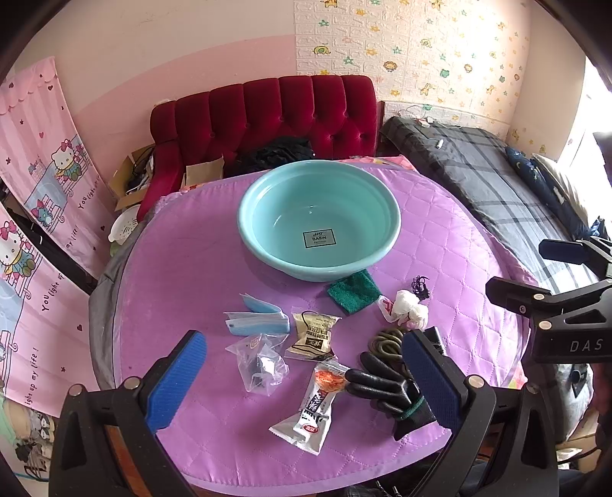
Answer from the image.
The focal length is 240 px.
### With the gripper opened to 20 centimetres, will the teal basin fit between the fingers? Return JSON.
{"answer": false}

### If you measured straight from the teal basin at pixel x=315, y=220 to the snack packet at pixel x=305, y=430 with a ruler, what would you get, in centimeters? Return JSON.
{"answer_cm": 38.5}

### distance from camera to the snack packet at pixel x=305, y=430, in centimeters? Return JSON.
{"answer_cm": 24.9}

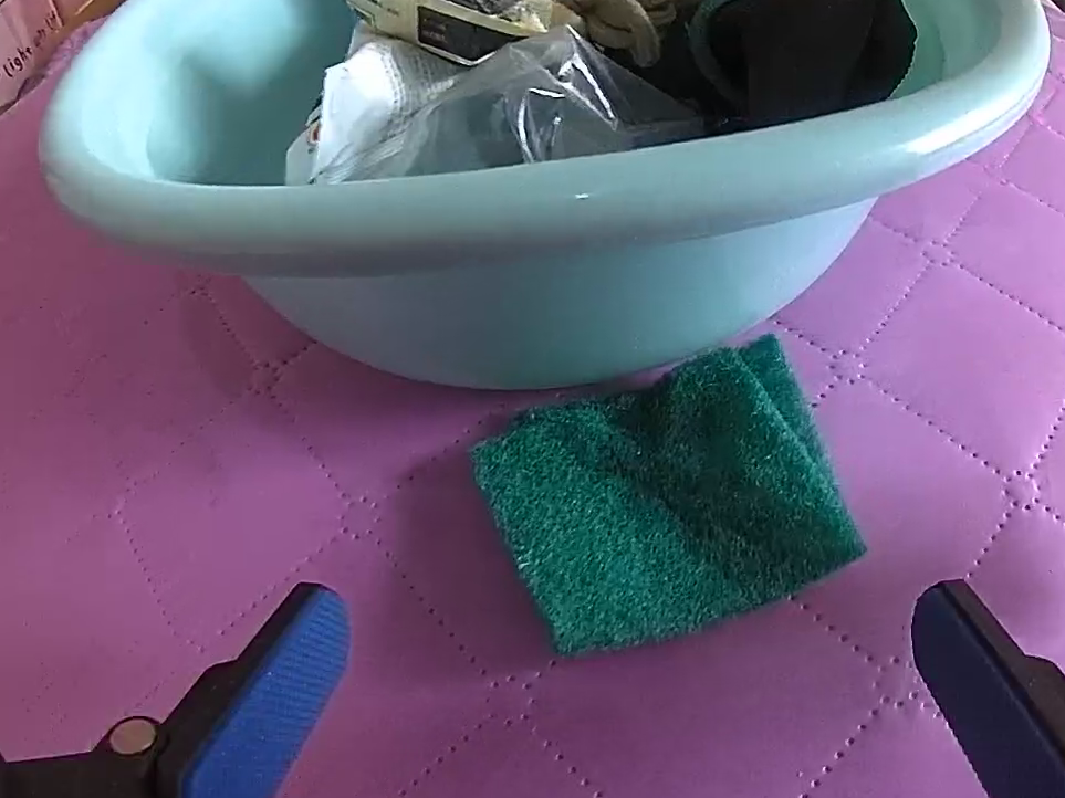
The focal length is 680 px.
### With the gripper opened to 3 centimetres, will the cloth at pixel x=651, y=514 fit between the fingers? Return JSON.
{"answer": false}

### If you measured straight from the bowl at pixel x=560, y=304 to the purple quilt at pixel x=69, y=459 with a ruler, what would you get, in centimeters? Return JSON.
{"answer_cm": 17.6}

### distance from camera to the purple quilt, in centimeters? Return JSON.
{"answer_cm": 16.4}

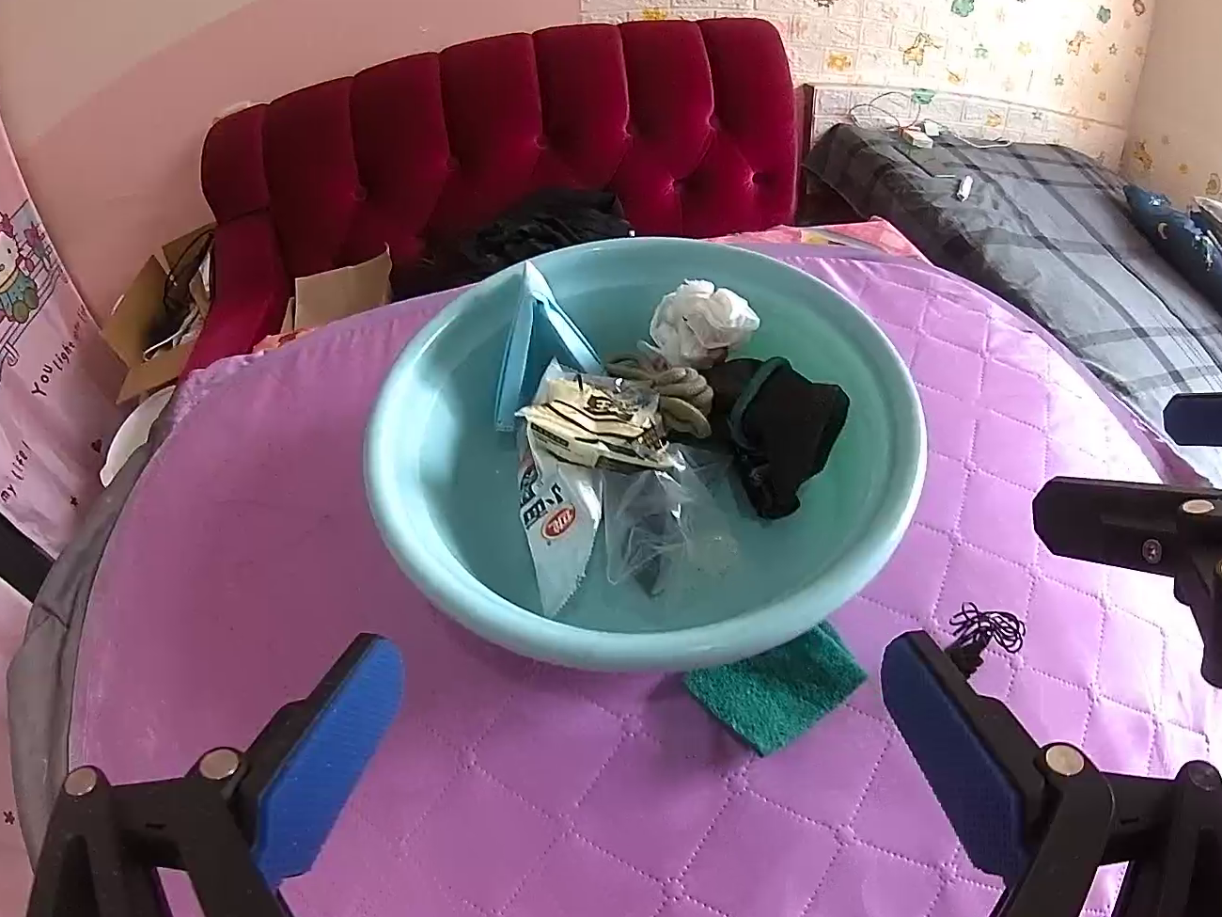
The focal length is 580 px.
### With the gripper opened to 10 centimetres, will the white tissue fit between the fingers? Return JSON.
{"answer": true}

### If you measured straight from the bowl at pixel x=441, y=472 to the cloth at pixel x=770, y=698 with a ruler, what would you get, in centimeters? Return JSON.
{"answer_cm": 20.6}

### distance from camera to the bowl, in centimeters? Return JSON.
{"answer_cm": 29.9}

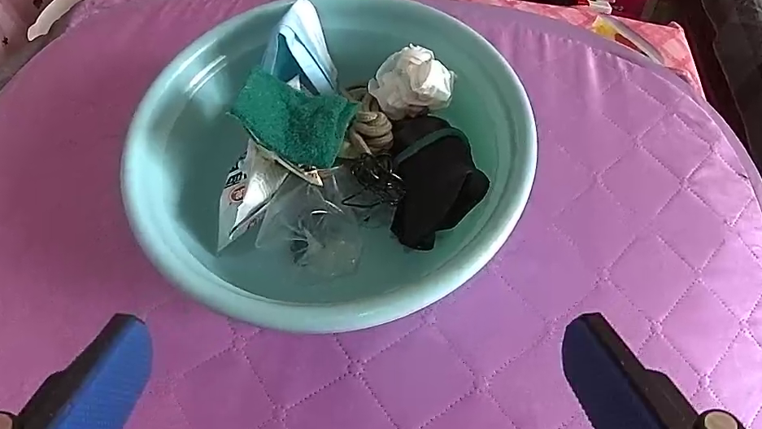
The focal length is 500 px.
### With the gripper opened to 10 centimetres, will the green towel fit between the fingers? Return JSON.
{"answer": true}

### distance from camera to the green towel, in centimeters? Return JSON.
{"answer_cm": 31.3}

